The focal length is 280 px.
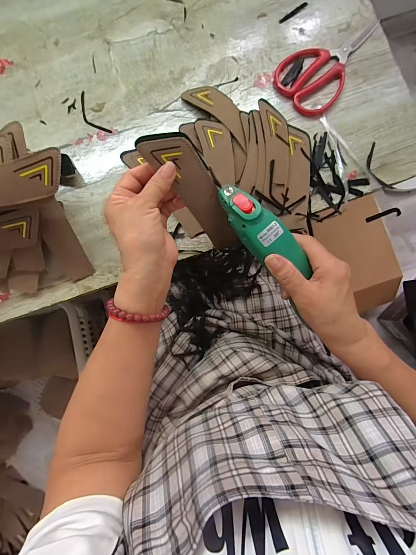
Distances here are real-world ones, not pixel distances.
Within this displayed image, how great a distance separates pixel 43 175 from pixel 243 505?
35.3 cm

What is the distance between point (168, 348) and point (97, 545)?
0.235m

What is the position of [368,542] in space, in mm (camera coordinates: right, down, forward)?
(93, 153, 161)

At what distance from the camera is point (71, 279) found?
39.4 centimetres

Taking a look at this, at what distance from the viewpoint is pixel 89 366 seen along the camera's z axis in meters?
0.274

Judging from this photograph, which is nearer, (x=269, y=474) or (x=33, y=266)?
(x=269, y=474)

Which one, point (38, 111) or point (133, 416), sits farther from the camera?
point (38, 111)

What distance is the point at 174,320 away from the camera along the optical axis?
407 mm

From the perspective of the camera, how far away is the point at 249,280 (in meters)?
0.408

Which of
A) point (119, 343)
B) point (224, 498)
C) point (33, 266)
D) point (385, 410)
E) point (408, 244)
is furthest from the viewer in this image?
point (408, 244)

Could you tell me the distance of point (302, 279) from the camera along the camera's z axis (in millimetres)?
279

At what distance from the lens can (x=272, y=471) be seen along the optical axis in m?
0.172

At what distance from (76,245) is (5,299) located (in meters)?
0.132

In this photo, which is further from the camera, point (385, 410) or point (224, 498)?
point (385, 410)

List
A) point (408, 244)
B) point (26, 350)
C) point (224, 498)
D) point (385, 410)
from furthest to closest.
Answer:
1. point (408, 244)
2. point (26, 350)
3. point (385, 410)
4. point (224, 498)

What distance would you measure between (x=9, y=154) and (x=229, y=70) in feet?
1.104

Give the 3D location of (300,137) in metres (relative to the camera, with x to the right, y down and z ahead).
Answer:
(0.139, -0.210, 0.420)

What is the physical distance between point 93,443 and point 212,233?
9.75 inches

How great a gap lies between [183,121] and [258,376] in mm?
376

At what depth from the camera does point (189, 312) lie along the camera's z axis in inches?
17.34

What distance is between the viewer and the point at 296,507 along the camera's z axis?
16.9 centimetres

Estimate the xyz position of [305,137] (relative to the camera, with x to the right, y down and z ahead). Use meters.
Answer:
(0.147, -0.211, 0.420)

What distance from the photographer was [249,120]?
0.403 meters
